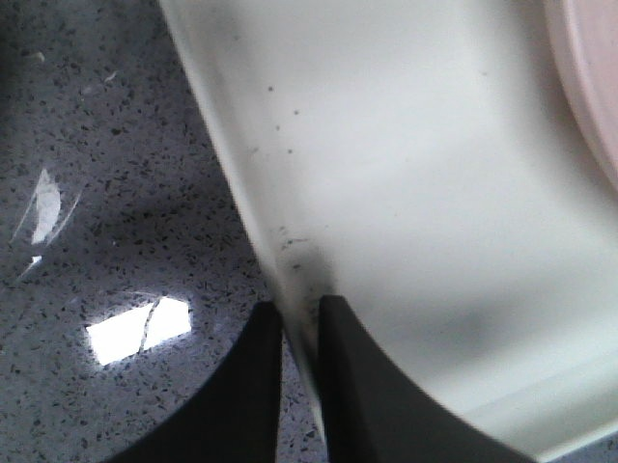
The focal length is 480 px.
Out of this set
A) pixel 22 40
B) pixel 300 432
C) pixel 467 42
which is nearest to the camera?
pixel 467 42

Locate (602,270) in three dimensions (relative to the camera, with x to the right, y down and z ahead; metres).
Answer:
(0.091, 0.018, 0.145)

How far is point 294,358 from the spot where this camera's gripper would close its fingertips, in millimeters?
21

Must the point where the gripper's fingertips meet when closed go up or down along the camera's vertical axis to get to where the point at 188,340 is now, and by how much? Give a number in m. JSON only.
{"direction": "down", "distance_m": 0.022}

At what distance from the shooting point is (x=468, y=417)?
0.483 feet

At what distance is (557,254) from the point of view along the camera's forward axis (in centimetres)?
14.2

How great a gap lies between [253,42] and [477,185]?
0.073m

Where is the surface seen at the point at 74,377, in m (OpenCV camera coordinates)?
(-0.088, 0.066, 0.188)

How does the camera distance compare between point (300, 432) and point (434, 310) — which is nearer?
point (434, 310)

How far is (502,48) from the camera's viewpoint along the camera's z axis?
130mm

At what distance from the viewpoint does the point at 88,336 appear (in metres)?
0.188

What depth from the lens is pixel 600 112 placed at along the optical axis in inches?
4.79

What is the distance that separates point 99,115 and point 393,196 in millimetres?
118

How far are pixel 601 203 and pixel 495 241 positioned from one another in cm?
3.3

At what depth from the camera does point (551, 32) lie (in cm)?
12.6

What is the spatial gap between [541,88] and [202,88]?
93 millimetres

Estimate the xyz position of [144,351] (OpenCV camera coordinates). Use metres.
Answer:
(-0.061, 0.056, 0.191)

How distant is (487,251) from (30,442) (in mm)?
185

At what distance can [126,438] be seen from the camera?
0.192 meters

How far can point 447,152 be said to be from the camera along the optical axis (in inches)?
5.26

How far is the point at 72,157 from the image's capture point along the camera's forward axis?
0.182 metres

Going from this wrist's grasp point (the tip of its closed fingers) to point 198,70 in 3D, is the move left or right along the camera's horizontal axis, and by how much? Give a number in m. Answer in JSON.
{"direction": "left", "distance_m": 0.027}

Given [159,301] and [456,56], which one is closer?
[456,56]

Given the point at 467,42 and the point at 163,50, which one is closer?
the point at 467,42

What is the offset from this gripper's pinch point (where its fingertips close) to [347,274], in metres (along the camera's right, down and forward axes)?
(0.014, -0.012, 0.015)

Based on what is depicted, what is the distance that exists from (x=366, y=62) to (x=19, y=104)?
132 mm

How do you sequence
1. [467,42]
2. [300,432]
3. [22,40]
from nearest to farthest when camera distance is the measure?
[467,42] → [22,40] → [300,432]
